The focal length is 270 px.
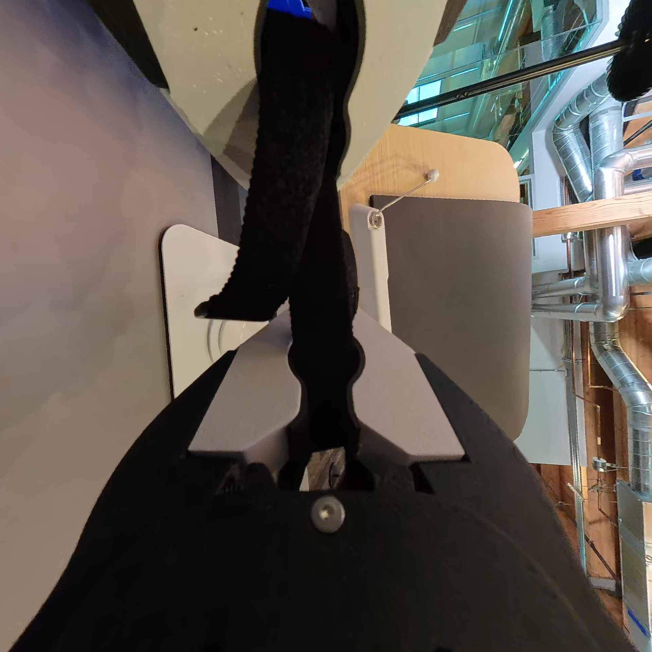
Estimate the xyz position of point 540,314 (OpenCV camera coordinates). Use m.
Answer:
(2.662, -0.145, 3.396)

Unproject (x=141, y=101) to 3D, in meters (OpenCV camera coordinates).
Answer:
(-0.151, -0.184, 0.223)

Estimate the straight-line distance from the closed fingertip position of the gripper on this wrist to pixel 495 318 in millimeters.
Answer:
247

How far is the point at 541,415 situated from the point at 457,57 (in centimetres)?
601.6

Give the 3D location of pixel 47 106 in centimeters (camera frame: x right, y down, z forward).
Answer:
(-16.6, -13.0, 16.3)

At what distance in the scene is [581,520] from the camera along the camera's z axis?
3.569 meters

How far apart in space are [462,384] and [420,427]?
0.249 m

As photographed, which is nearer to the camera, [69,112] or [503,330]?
[69,112]

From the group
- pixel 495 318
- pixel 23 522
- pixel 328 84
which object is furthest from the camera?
pixel 495 318

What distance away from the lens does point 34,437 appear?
147 mm

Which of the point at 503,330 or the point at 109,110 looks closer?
the point at 109,110

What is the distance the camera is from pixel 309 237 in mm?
85

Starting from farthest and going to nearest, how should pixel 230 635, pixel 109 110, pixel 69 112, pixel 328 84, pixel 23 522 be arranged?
1. pixel 109 110
2. pixel 69 112
3. pixel 23 522
4. pixel 328 84
5. pixel 230 635

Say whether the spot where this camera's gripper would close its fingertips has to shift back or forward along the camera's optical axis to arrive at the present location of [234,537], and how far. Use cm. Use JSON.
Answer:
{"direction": "back", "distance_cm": 10.6}

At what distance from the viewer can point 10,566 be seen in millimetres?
135

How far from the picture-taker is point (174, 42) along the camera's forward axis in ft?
0.185

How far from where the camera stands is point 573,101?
2456mm

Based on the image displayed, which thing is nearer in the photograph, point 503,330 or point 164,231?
point 164,231

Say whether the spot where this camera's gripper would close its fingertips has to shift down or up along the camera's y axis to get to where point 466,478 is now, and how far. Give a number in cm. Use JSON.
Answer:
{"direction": "down", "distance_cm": 4.8}

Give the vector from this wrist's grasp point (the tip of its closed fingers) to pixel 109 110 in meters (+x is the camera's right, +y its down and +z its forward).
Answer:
(-0.157, -0.142, 0.046)

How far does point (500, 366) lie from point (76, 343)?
396mm

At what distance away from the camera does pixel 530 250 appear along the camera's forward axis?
1.179 feet

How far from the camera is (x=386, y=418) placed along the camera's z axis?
72mm

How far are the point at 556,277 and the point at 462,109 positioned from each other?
3460 mm

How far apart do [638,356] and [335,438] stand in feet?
14.760

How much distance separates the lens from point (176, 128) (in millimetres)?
257

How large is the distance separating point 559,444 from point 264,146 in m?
5.251
